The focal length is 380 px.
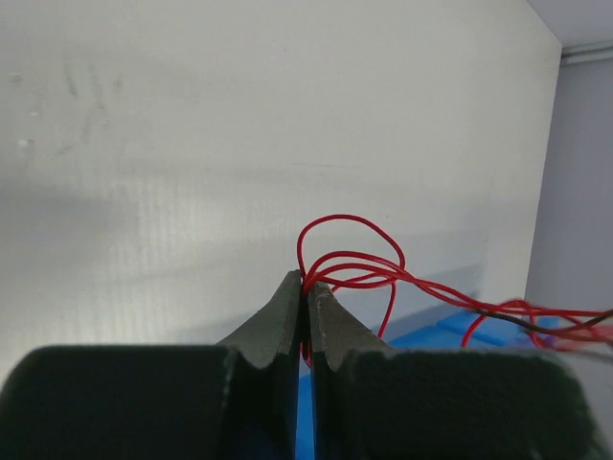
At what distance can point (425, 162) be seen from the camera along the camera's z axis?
40.0 centimetres

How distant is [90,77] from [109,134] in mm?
26

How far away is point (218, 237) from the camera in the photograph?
0.232 meters

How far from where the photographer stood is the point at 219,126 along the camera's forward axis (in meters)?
0.220

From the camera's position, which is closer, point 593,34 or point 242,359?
point 242,359

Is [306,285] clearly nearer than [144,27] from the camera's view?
Yes

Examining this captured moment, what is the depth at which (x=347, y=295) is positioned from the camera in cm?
33.7

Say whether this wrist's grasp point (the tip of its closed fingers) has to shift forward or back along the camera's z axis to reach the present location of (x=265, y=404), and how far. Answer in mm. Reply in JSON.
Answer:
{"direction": "back", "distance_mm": 100}

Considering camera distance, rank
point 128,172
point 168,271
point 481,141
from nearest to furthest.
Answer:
point 128,172 < point 168,271 < point 481,141

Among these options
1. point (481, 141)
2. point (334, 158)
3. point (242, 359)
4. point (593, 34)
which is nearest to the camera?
point (242, 359)

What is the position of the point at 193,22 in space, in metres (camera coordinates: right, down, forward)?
(-0.062, -0.114, 0.199)

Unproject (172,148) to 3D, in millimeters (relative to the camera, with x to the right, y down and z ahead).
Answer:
(-74, -47, 202)

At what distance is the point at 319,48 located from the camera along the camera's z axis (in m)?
0.266

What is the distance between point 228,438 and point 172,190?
0.629 ft

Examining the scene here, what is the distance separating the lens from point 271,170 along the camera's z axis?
0.253 metres

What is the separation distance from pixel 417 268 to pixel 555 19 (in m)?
0.504

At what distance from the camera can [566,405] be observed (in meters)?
0.030

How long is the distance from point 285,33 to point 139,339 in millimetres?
207

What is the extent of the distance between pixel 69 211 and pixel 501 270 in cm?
66.1

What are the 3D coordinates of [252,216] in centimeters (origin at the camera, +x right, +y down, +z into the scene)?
(-3.7, -1.3, 24.8)

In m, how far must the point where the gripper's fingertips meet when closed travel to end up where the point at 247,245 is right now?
0.107

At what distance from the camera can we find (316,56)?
265mm

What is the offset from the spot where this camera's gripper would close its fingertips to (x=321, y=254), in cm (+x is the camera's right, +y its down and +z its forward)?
(1.1, -0.2, 15.3)

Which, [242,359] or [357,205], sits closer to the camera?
[242,359]

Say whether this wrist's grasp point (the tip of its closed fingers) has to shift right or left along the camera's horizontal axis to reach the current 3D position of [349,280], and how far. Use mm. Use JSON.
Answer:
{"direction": "right", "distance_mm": 37}

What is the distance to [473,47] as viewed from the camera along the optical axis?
1.439ft

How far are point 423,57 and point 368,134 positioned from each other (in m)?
0.116
